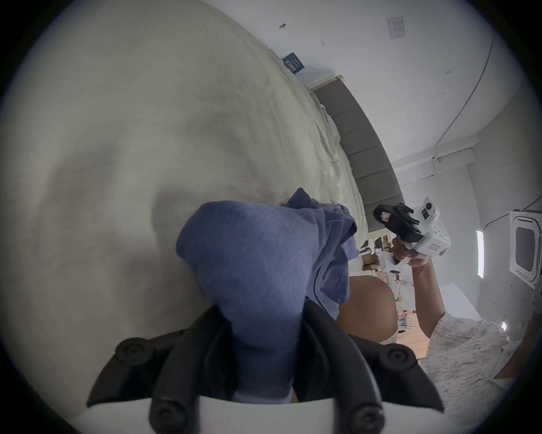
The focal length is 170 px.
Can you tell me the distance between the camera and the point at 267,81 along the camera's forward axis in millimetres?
298

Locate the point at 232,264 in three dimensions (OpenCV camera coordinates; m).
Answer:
(-0.018, 0.023, 0.075)

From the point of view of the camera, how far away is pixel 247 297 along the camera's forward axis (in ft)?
0.236

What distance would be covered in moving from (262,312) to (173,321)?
0.167 feet

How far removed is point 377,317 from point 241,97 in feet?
1.666

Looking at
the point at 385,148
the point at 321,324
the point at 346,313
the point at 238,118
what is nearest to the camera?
the point at 321,324

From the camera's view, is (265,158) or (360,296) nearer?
(265,158)

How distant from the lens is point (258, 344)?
2.65 inches

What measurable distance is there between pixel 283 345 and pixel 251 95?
11.38 inches

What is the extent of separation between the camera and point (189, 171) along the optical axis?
0.331ft

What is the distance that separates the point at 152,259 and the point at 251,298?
2.17 inches

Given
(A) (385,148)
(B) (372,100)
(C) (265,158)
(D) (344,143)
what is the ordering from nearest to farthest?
(C) (265,158) → (D) (344,143) → (B) (372,100) → (A) (385,148)

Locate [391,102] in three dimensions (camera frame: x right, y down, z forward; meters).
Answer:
(1.418, -1.346, 1.280)

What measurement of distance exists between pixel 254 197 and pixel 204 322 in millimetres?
113

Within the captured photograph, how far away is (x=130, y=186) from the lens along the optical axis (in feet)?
0.215

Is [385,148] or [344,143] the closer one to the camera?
[344,143]

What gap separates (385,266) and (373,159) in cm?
73.3

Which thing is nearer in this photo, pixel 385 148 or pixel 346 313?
pixel 346 313

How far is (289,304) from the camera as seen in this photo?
0.250 ft

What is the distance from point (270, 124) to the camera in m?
0.233

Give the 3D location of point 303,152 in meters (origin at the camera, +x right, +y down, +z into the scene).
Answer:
(0.068, -0.138, 0.329)

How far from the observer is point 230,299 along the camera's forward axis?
0.237 feet

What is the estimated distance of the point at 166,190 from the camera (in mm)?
84
